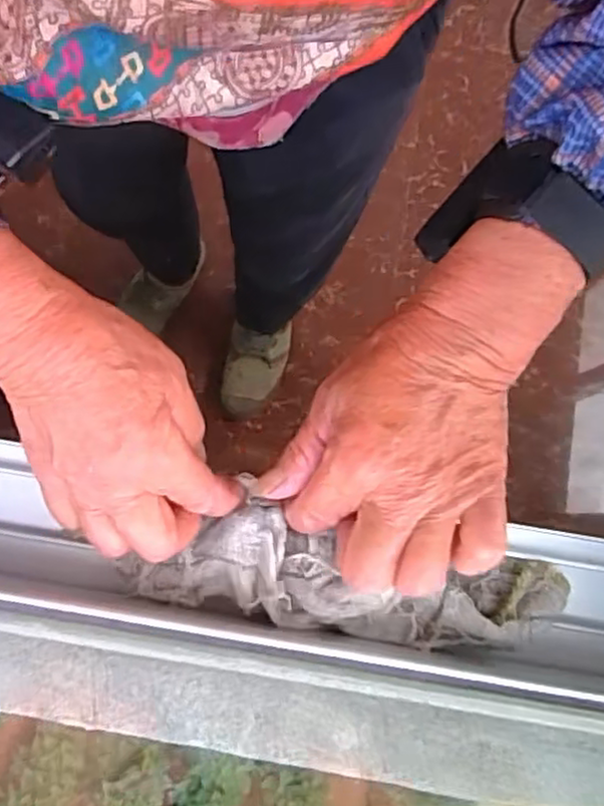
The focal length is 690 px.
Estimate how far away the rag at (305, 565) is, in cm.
36.0
